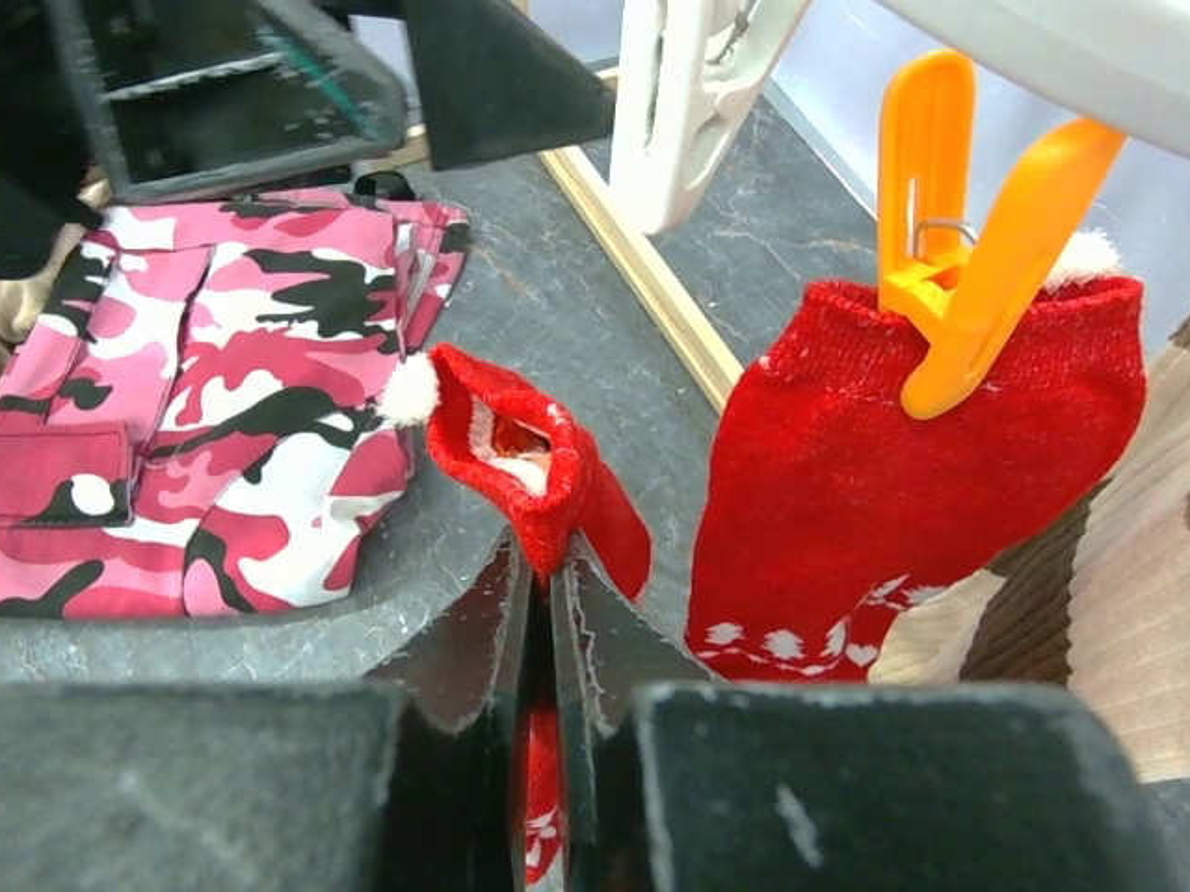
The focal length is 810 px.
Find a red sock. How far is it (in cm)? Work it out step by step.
Location: (871, 502)
Edges: (709, 485), (1103, 475)
Apparent span = √((1103 − 709)² + (485 − 475)²) = 394 px
Actual span ≈ 7.8 cm
Depth = focal length × actual span / apparent span = 810 × 7.8 / 394 = 16.0 cm
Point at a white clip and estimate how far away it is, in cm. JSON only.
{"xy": [701, 45], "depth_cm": 11.0}
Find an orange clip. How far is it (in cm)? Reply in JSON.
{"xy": [958, 287], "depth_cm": 12.0}
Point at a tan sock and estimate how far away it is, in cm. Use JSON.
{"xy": [1166, 604], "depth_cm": 15.3}
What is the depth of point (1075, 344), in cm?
13.7
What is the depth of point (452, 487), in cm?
49.0
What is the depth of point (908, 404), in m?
0.14
